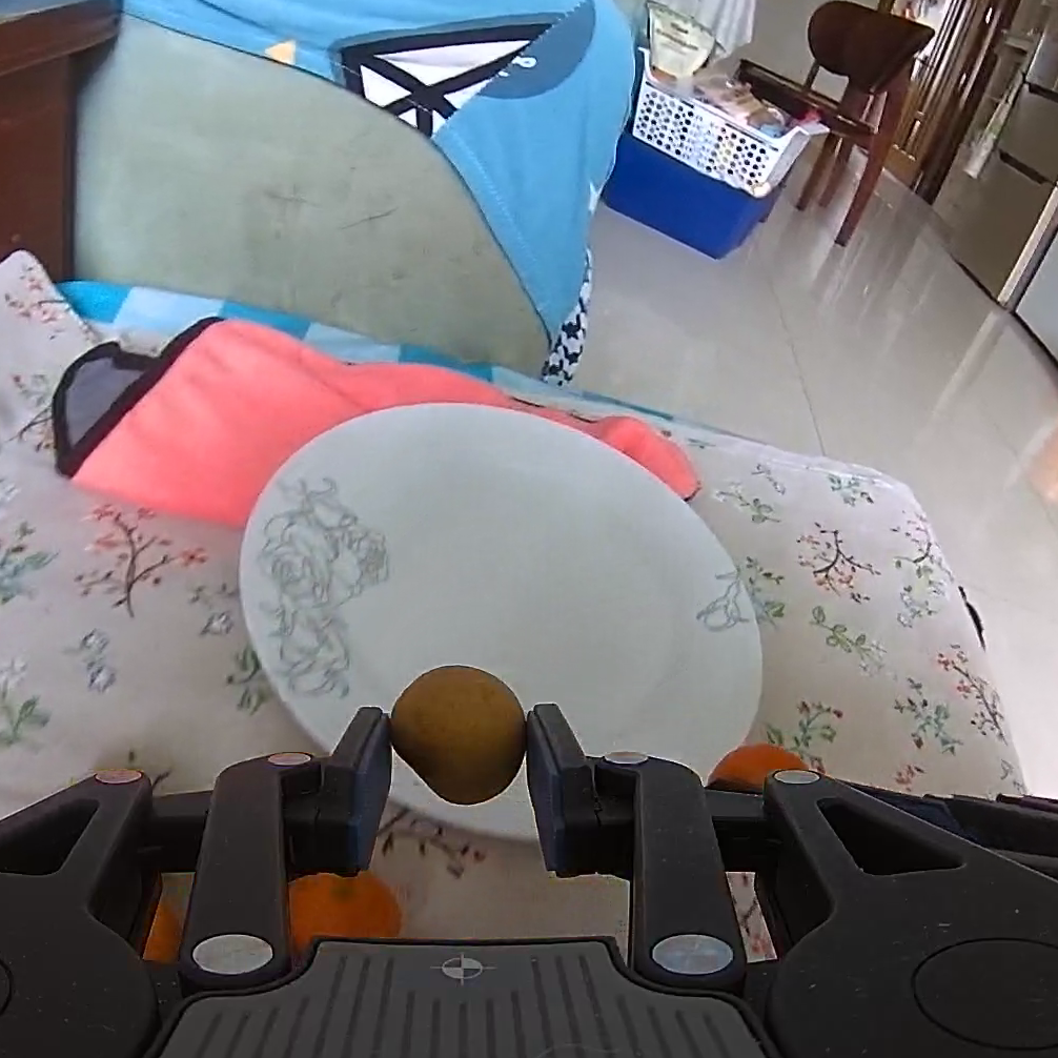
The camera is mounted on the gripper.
**Question:** I'm wondering whether the brown fruit at [454, 728] is less wide than 0.6 in. Reply YES or NO.
**Answer:** NO.

**Question:** Determine the distance from the white plate at [408, 543] to the brown fruit at [454, 728]. Reply in plain English.
**Answer:** They're about 6.8 in apart.

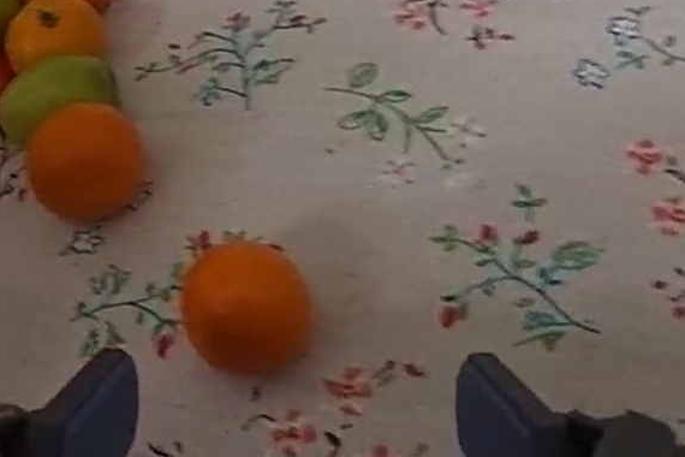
**Question:** I'm wondering whether the orange at [248, 303] is less wide than 0.7 in. Reply YES or NO.
**Answer:** NO.

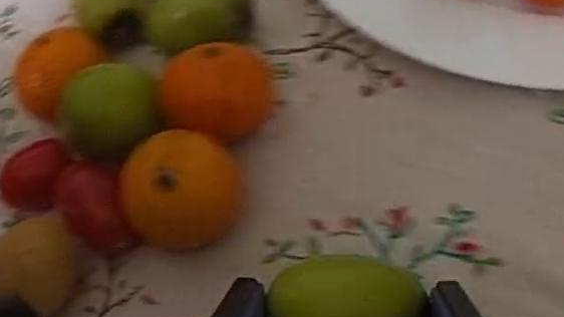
**Question:** I'm wondering whether the orange fruit at [183, 178] is less wide than 2 in. Reply YES or NO.
**Answer:** YES.

